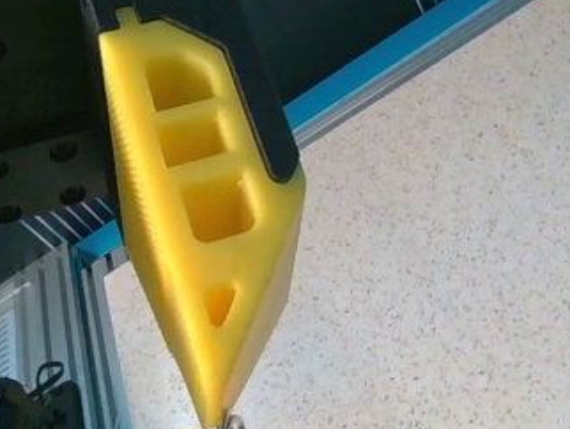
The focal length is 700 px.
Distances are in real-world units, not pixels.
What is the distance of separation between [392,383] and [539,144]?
0.830 feet

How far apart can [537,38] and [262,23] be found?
282 mm

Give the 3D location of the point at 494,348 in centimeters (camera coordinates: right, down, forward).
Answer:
(15.7, 10.1, 54.4)

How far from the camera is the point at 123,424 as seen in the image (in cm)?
65.9

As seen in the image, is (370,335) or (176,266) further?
(370,335)

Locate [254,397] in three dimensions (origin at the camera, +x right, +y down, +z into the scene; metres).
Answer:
(-0.028, 0.160, 0.608)

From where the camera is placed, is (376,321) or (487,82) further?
(487,82)

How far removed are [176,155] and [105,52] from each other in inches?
0.84

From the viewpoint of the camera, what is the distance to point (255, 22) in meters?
0.77

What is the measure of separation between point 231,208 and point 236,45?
29mm

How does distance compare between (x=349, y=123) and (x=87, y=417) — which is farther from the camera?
(x=349, y=123)

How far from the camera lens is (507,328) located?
1.805 ft

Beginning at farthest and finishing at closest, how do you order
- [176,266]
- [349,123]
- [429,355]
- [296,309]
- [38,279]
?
1. [38,279]
2. [349,123]
3. [296,309]
4. [429,355]
5. [176,266]

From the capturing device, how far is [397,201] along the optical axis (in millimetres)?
671

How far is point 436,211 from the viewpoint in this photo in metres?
0.65

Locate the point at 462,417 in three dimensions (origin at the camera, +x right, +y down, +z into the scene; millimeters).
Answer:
(128, 148, 523)

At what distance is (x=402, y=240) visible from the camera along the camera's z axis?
0.64m

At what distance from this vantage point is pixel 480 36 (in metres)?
0.76

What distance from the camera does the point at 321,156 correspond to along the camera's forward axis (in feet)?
2.48

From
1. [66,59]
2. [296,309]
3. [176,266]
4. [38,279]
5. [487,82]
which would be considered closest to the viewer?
[176,266]

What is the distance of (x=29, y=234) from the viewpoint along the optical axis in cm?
84.7

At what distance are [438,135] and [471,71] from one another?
8.6 cm

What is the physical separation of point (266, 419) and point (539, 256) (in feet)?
0.85
